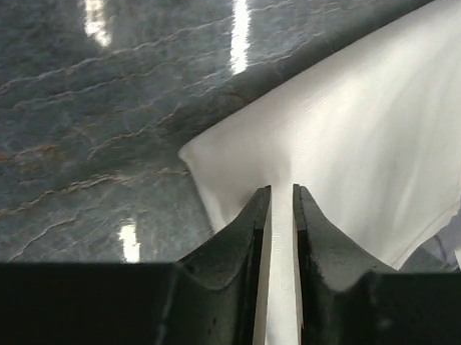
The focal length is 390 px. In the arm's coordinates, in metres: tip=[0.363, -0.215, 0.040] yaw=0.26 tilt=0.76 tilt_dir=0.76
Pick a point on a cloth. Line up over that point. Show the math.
Cloth: at (372, 129)
Where the gripper would land: (241, 166)
Offset right in the picture ≈ 0.087 m
Offset up in the picture ≈ -0.013 m (as if seen from straight overhead; perspective puts the point's pixel above the landing spot)
Picture right, in the arm's axes = (cos(yaw), sin(yaw)) = (cos(0.26), sin(0.26)) = (0.966, 0.257)
Picture up, in the arm's axes = (-sin(yaw), cos(yaw)) = (-0.257, 0.966)
Move = offset right · picture right + offset up · picture up = 0.087 · (0.966, 0.257) + (-0.013) · (-0.257, 0.966) = (0.087, 0.010) m
Target = tip + move = (0.363, -0.215) + (0.087, 0.010) = (0.450, -0.205) m
Distance to move = √(0.087² + 0.010²) = 0.088 m
Lined up before the move (within 0.02 m)? 0.088 ≥ 0.02, so no
